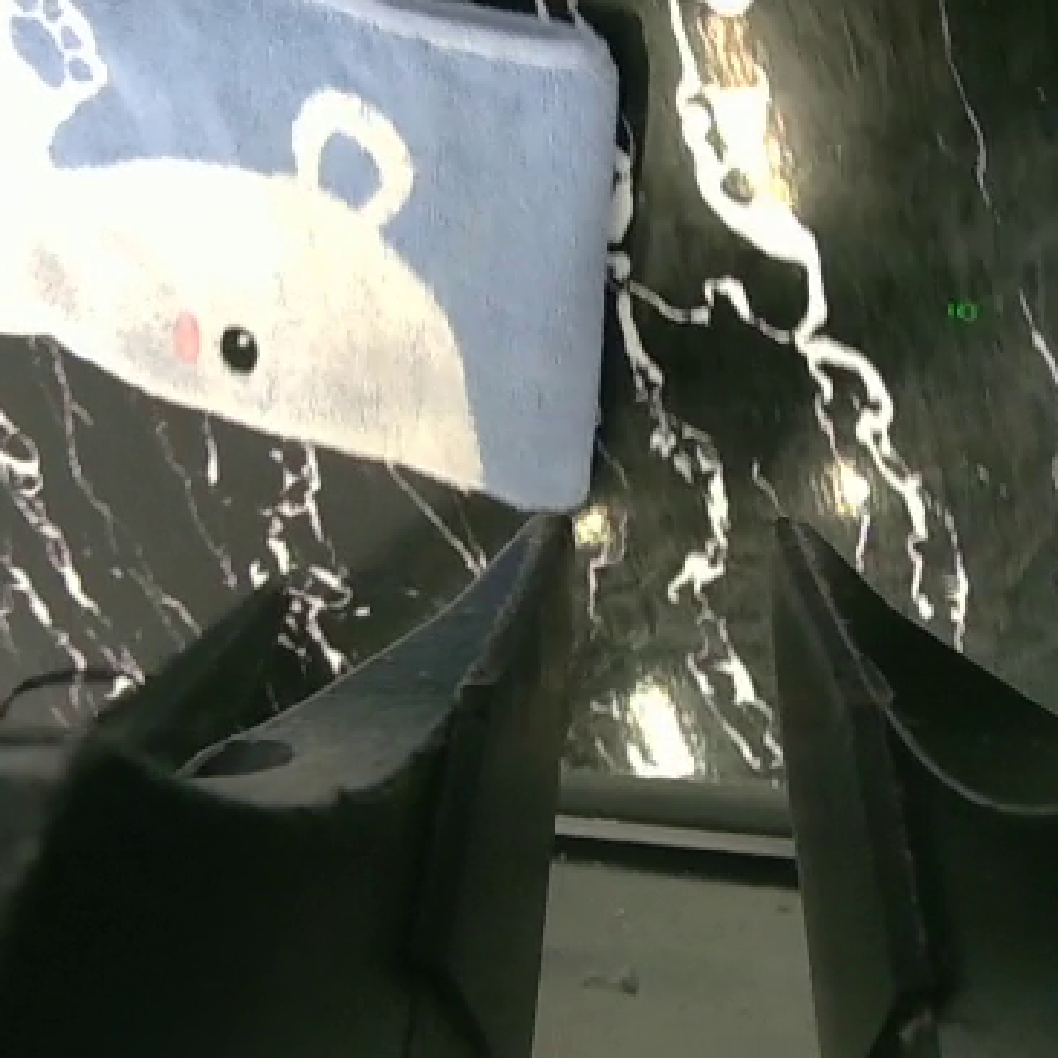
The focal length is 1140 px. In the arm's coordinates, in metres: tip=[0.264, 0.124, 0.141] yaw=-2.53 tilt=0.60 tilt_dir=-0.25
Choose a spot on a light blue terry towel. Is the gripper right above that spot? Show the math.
Light blue terry towel: at (287, 198)
Where the gripper would land: (909, 261)
Offset right in the image ≈ -0.162 m
Offset up in the image ≈ 0.004 m
Image right, in the arm's axes = (cos(yaw), sin(yaw)) = (cos(-2.53), sin(-2.53)) = (-0.819, -0.574)
Image up, in the arm's axes = (-sin(yaw), cos(yaw)) = (0.574, -0.819)
Move = offset right × image right + offset up × image up = -0.162 × (-0.819, -0.574) + 0.004 × (0.574, -0.819) = (0.135, 0.090) m
Goal = tip + move = (0.264, 0.124) + (0.135, 0.090) = (0.399, 0.214) m
Distance to move = √(0.135² + 0.090²) = 0.162 m
Lined up (within 0.02 m)? 0.162 ≥ 0.02, so no
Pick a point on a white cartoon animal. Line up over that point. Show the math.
White cartoon animal: at (250, 299)
Where the gripper would land: (909, 261)
Offset right in the image ≈ -0.179 m
Offset up in the image ≈ -0.026 m
Image right, in the arm's axes = (cos(yaw), sin(yaw)) = (cos(-2.53), sin(-2.53)) = (-0.819, -0.574)
Image up, in the arm's axes = (-sin(yaw), cos(yaw)) = (0.574, -0.819)
Move = offset right × image right + offset up × image up = -0.179 × (-0.819, -0.574) + (-0.026) × (0.574, -0.819) = (0.132, 0.124) m
Goal = tip + move = (0.264, 0.124) + (0.132, 0.124) = (0.396, 0.248) m
Distance to move = √(0.132² + 0.124²) = 0.181 m
Lined up before the move (within 0.02 m)? 0.181 ≥ 0.02, so no
